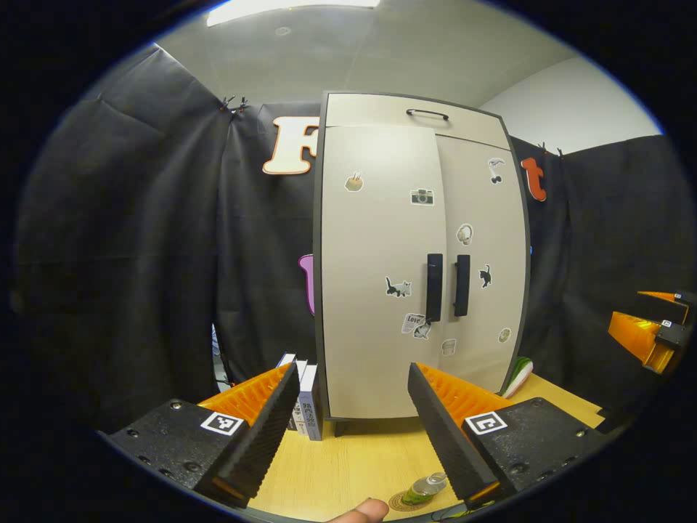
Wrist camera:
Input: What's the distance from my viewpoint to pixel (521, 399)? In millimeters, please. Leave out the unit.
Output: 490
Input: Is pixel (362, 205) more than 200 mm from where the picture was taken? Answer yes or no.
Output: yes
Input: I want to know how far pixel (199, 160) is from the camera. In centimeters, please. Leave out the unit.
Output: 60.2
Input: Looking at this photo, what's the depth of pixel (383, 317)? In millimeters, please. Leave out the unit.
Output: 431
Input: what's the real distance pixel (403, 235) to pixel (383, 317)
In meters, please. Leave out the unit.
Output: 0.182
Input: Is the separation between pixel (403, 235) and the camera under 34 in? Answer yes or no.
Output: yes
